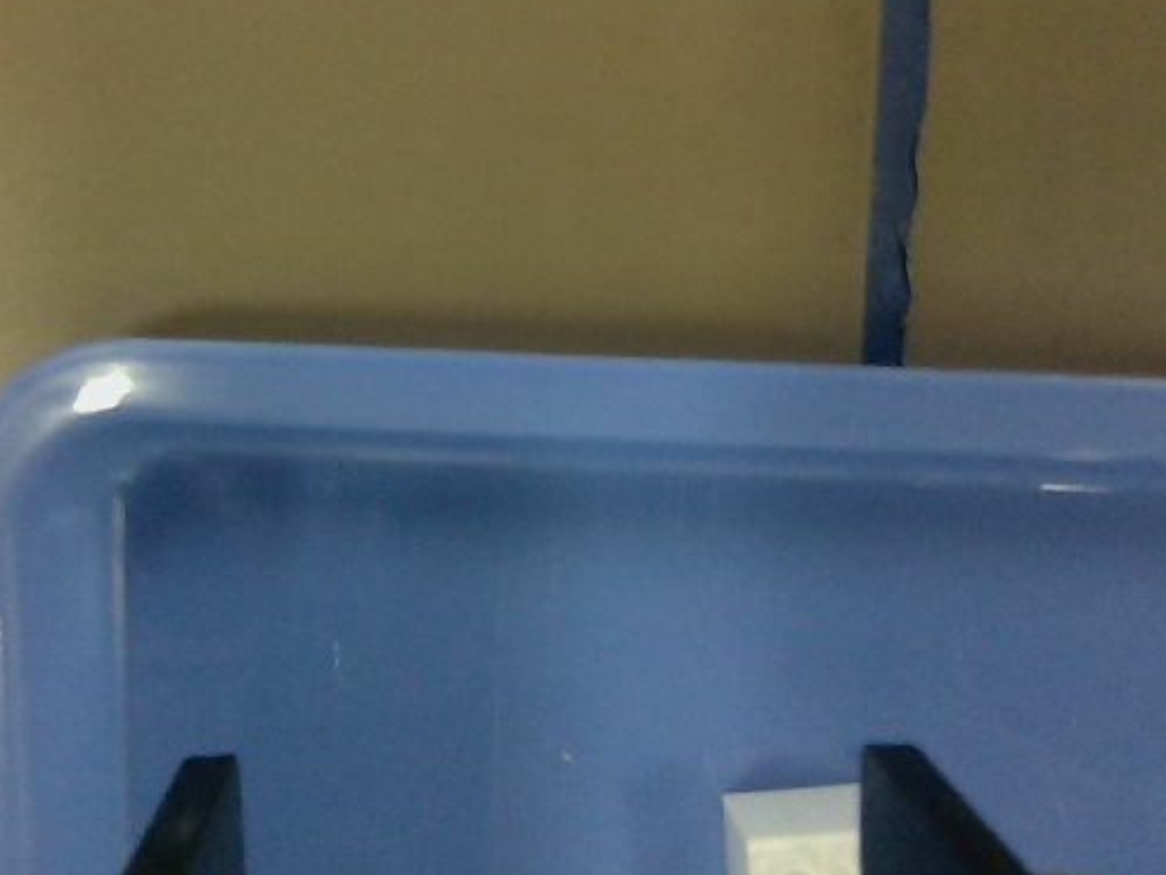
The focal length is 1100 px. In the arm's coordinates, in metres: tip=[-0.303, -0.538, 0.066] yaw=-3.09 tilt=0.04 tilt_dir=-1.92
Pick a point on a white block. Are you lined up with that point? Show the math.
White block: pixel (791, 840)
Spot straight below the gripper: (515, 646)
Gap right in the image ≈ 0.051 m
Gap up in the image ≈ -0.034 m
Image right, in the arm's axes = (cos(yaw), sin(yaw)) = (cos(-3.09), sin(-3.09)) = (-0.999, -0.052)
Image up, in the arm's axes = (-sin(yaw), cos(yaw)) = (0.052, -0.999)
Move = gap right × image right + gap up × image up = 0.051 × (-0.999, -0.052) + (-0.034) × (0.052, -0.999) = (-0.053, 0.031) m
Goal = tip + move = (-0.303, -0.538) + (-0.053, 0.031) = (-0.356, -0.507) m
Length of the move = √((-0.053)² + 0.031²) = 0.061 m
Lined up (within 0.02 m)? 0.061 ≥ 0.02, so no
